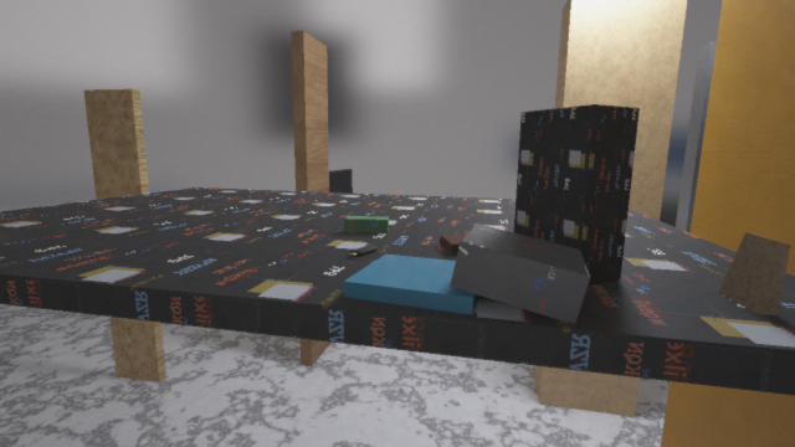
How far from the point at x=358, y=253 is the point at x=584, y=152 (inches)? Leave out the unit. 10
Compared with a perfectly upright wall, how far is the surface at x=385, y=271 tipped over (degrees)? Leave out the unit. 90
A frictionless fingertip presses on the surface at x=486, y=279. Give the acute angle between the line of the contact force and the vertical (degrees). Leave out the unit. 90
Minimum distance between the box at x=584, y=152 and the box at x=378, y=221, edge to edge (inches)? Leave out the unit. 8
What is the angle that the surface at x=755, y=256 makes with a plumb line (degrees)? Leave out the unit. 14
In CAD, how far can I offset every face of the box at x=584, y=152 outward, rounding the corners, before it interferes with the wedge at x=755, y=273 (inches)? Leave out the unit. 3
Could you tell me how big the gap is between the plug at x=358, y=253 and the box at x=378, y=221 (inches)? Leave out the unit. 4
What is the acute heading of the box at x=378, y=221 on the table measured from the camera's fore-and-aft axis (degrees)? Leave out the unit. 87
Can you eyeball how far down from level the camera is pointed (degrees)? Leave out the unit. 10
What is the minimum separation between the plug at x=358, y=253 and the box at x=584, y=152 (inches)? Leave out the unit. 6
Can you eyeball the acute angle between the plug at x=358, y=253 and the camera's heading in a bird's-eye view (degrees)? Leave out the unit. 33
